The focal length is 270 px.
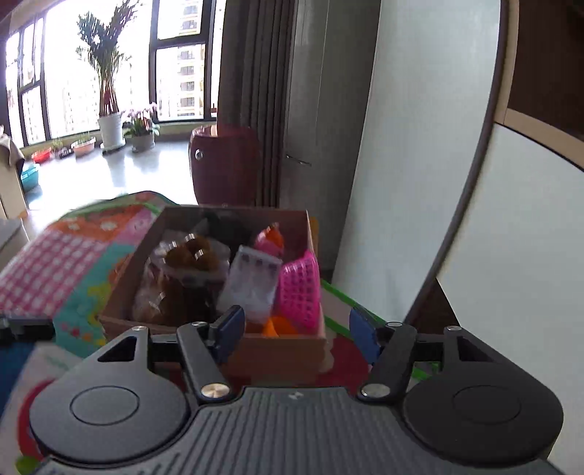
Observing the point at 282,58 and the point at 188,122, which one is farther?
the point at 188,122

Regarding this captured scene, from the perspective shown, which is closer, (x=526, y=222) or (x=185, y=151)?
(x=526, y=222)

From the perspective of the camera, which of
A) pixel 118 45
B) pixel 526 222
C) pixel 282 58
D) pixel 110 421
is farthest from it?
pixel 118 45

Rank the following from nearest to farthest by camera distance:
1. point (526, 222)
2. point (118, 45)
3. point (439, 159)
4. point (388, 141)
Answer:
point (526, 222)
point (439, 159)
point (388, 141)
point (118, 45)

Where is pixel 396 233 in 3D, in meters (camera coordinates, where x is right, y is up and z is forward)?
(0.167, 0.024, 0.433)

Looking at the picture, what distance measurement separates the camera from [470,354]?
0.068m

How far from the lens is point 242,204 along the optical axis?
1.007m

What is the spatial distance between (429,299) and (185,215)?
340 millimetres

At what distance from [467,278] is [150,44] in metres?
3.448

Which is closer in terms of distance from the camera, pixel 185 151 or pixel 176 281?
pixel 176 281

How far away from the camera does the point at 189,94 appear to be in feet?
8.397

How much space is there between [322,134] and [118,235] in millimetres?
694

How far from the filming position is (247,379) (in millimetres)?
226

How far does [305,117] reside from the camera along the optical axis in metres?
0.837

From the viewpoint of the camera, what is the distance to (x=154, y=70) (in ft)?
7.538

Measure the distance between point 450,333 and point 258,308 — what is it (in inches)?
7.12

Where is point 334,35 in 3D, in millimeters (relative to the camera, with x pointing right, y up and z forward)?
(117, 646, 639)

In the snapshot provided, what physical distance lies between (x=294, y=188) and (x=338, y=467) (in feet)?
3.353

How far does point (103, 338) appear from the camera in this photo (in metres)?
0.235

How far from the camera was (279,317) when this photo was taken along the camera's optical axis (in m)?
0.236

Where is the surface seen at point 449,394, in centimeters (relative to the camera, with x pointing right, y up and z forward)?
(3.4, -3.3, 4.8)

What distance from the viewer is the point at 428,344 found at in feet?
0.271

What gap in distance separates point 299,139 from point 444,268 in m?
0.744
